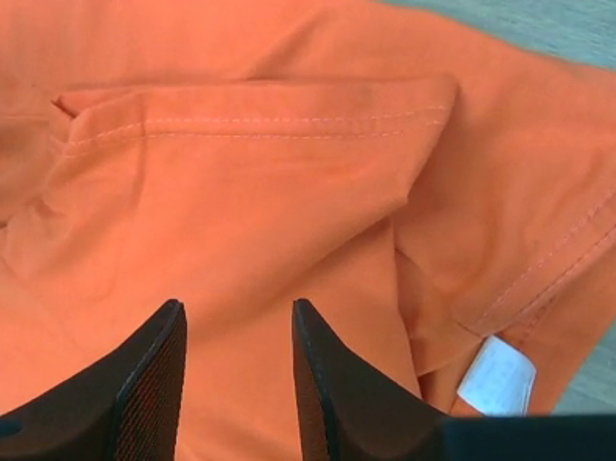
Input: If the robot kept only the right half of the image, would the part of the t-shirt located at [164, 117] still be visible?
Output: no
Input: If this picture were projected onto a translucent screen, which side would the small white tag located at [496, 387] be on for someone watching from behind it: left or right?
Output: left
